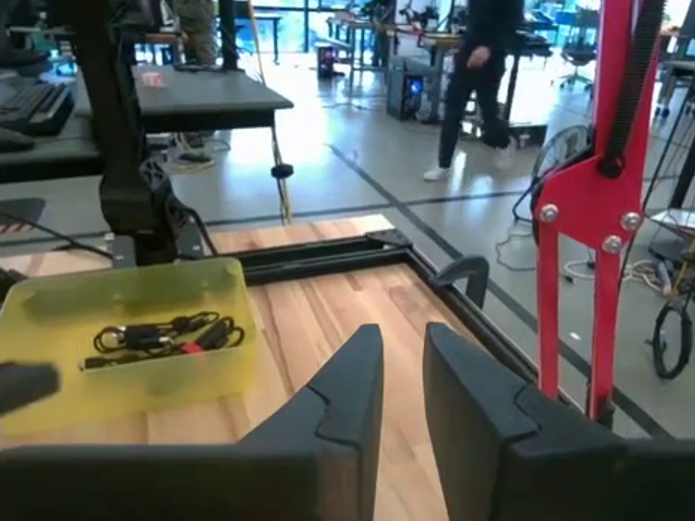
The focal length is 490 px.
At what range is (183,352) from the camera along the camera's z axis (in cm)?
53.2

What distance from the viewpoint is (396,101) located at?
16.760 feet

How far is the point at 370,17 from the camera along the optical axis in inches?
206.90

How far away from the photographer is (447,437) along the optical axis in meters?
0.087

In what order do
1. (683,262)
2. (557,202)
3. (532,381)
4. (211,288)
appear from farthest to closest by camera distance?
(683,262)
(211,288)
(532,381)
(557,202)

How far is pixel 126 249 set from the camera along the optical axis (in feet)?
2.341

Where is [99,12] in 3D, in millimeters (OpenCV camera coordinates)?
(-242, -243, 478)

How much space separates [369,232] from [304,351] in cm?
29.0

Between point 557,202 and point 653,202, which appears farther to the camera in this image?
point 653,202

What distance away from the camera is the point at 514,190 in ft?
11.373

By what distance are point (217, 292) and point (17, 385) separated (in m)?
0.350

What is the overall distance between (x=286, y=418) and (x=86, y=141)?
1147mm

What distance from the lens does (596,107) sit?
216 millimetres

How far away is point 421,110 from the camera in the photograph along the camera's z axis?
16.525 feet

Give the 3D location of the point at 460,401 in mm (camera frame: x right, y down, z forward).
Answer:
(19, 23, 80)

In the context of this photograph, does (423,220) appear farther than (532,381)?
Yes

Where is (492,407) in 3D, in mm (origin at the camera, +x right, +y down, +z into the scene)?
(20, 21, 68)

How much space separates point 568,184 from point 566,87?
585.4 cm

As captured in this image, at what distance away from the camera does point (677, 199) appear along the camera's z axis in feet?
9.560

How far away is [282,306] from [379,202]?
101.80 inches

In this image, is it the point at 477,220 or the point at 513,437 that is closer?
the point at 513,437

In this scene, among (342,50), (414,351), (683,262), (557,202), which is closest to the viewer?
(557,202)

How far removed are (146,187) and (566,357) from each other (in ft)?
5.799
